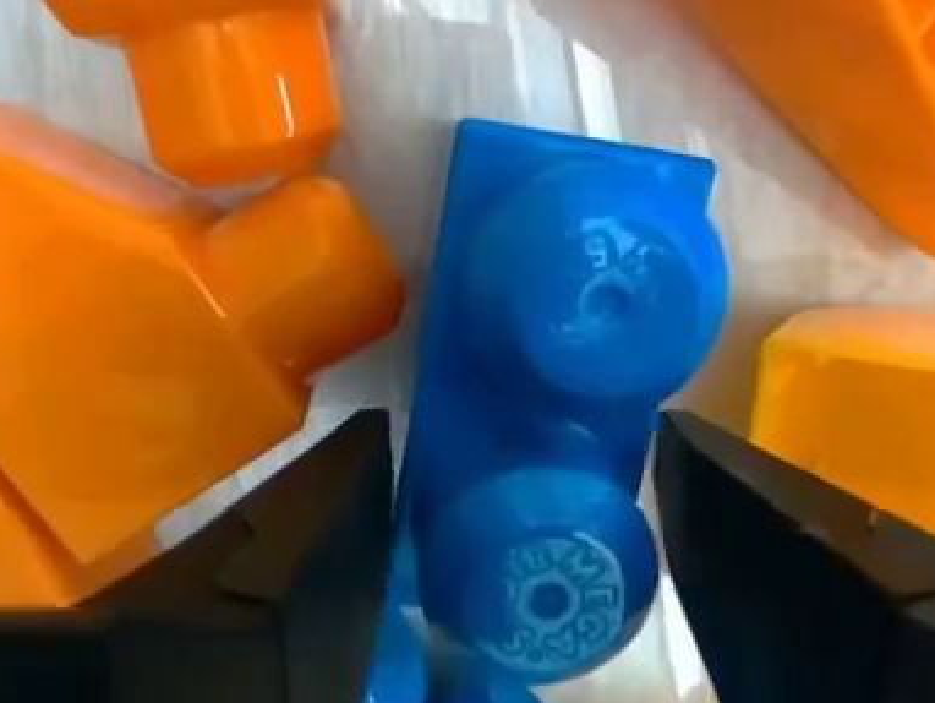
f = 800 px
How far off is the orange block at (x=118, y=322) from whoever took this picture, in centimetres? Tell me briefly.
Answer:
The orange block at (x=118, y=322) sits 10.5 cm from the camera.
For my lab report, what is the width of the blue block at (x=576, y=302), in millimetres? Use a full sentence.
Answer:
A gripper closing on the blue block at (x=576, y=302) needs an opening of about 29 mm.
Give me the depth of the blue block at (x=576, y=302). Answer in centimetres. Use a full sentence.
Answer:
The camera sees the blue block at (x=576, y=302) at a depth of 8.5 cm.
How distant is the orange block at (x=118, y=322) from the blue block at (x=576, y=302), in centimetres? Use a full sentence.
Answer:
The vector from the blue block at (x=576, y=302) to the orange block at (x=118, y=322) has a length of 6.1 cm.
